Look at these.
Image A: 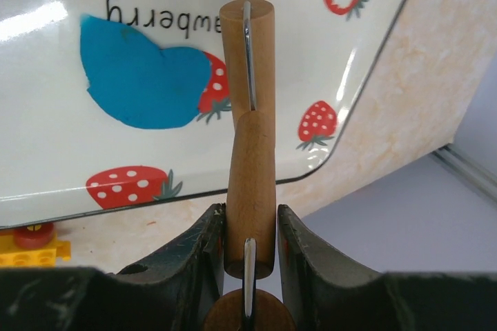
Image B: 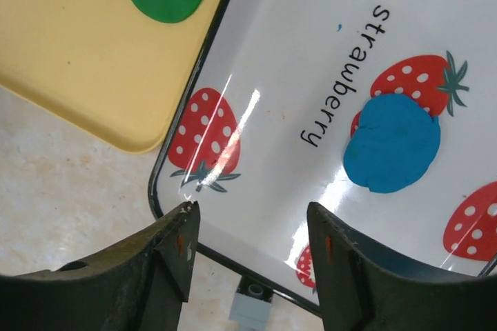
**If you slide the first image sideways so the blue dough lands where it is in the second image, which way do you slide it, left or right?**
right

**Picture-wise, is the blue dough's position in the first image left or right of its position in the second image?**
left

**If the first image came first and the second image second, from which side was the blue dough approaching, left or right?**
left

